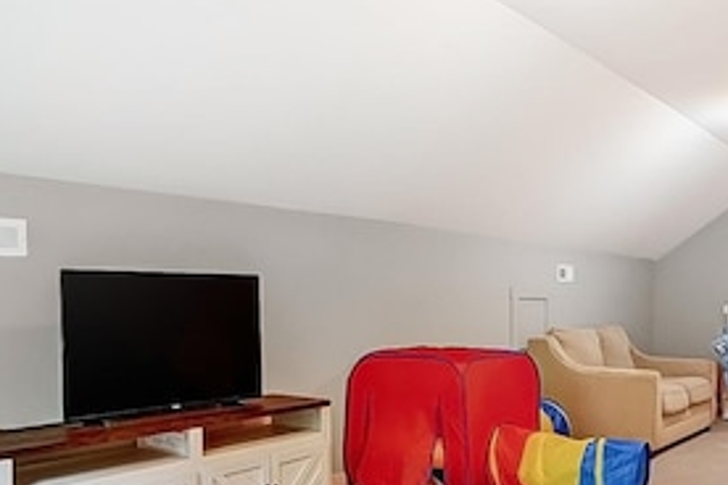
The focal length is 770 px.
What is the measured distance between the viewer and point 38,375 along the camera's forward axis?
3.24 m

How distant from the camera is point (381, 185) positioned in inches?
175

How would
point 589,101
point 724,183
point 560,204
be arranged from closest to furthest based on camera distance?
point 589,101
point 560,204
point 724,183

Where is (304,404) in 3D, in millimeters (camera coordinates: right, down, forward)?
(-288, 809, 3745)

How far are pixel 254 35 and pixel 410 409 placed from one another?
7.14 ft

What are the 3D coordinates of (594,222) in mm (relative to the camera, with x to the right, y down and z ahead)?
(1942, -142, 6467)

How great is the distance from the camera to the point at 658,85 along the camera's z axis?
14.7 ft

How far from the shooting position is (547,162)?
5.07 meters

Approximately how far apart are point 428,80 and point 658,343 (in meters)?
5.58

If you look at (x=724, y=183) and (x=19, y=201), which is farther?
(x=724, y=183)

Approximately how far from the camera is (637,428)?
17.9ft

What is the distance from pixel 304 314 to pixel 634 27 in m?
2.22

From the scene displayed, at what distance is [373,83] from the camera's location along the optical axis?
355cm

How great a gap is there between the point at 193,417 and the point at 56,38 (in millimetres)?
1564

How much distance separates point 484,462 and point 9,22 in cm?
298

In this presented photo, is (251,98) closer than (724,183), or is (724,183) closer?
(251,98)

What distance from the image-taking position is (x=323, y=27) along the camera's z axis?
3094 millimetres

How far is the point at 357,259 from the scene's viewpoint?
4710 mm

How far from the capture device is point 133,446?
343 centimetres

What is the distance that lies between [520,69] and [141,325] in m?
2.18

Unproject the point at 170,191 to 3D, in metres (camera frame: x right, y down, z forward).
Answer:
(-0.91, -0.22, 3.76)

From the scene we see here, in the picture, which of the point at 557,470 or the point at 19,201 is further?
the point at 557,470

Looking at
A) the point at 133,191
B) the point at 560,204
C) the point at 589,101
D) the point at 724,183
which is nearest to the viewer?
the point at 133,191
